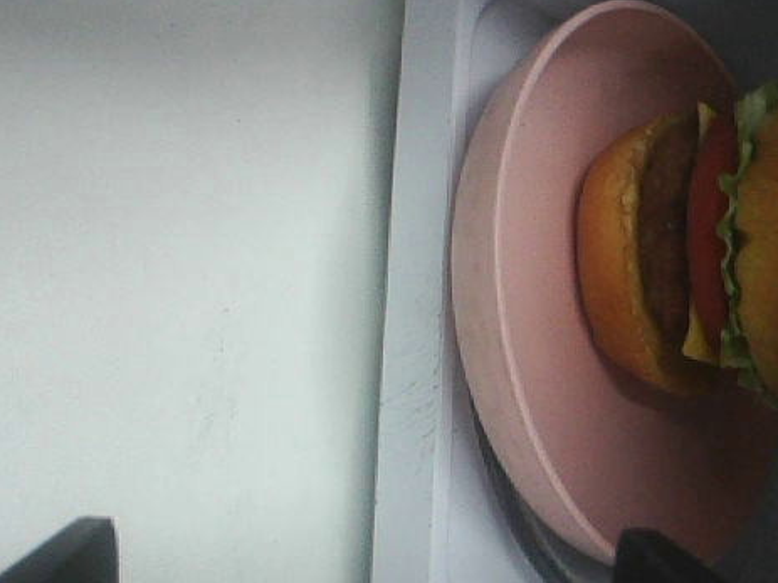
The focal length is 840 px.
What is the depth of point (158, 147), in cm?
26.2
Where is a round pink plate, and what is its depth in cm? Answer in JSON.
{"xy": [607, 454], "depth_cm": 31.8}
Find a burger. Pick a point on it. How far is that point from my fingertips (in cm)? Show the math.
Where the fingertips would meet: at (376, 581), depth ≈ 12.0 cm
Burger: at (746, 234), depth ≈ 26.5 cm
Forward = object depth - fingertip depth = 26.5 - 12.0 = 14.5 cm
Right of the fingertips ≈ 11.6 cm
Down from the fingertips ≈ -7.2 cm
Total distance = √(forward² + right² + down²) = √(14.5² + 11.6² + (-7.2)²) = 19.9 cm
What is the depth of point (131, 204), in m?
0.255
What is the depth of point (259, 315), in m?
0.283
